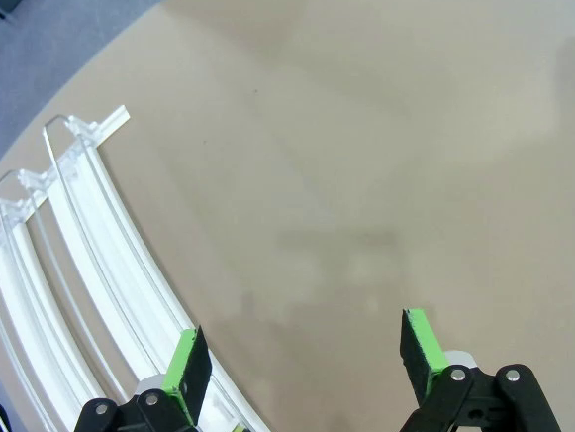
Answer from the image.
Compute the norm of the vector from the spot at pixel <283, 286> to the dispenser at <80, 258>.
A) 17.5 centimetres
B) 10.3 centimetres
A) 17.5 centimetres
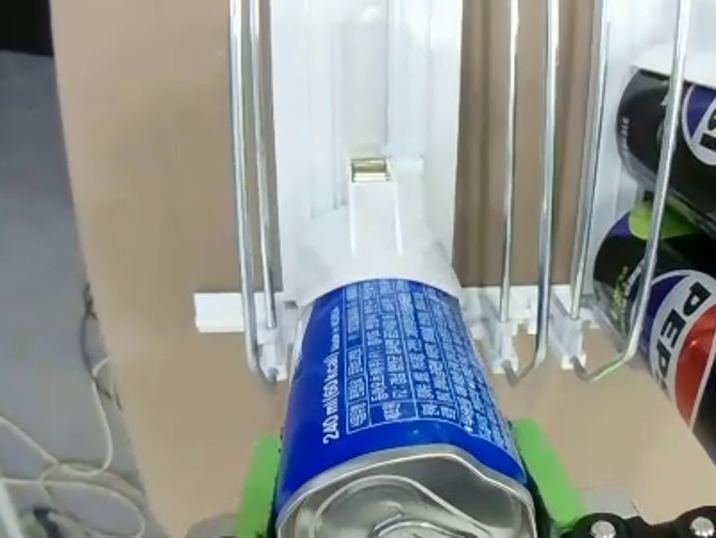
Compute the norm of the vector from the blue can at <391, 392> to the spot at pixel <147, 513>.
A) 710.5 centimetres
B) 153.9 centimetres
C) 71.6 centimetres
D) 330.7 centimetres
B) 153.9 centimetres
